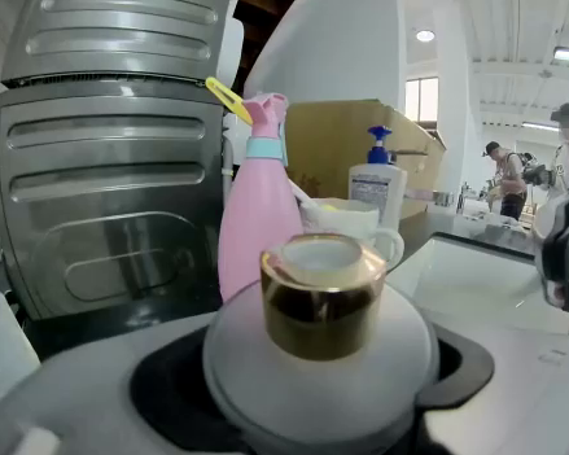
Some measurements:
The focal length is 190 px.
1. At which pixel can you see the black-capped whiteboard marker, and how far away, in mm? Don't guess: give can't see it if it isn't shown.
can't see it
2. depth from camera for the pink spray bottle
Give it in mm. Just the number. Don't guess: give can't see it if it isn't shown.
151
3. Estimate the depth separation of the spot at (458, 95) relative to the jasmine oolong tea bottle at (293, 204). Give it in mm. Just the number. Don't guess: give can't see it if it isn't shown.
can't see it
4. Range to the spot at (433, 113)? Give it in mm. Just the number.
3186
